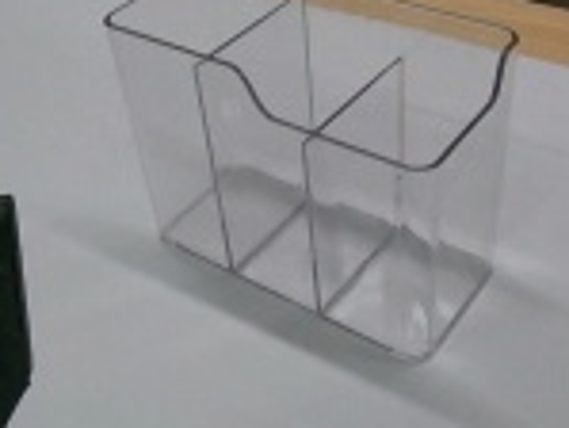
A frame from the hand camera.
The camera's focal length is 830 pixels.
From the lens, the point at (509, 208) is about 34 cm away.
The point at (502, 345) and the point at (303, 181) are 9 cm apart.
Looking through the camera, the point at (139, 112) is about 30 cm away.
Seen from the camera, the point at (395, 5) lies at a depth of 28 cm.
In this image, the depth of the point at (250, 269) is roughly 32 cm.
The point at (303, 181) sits 26 cm from the camera.
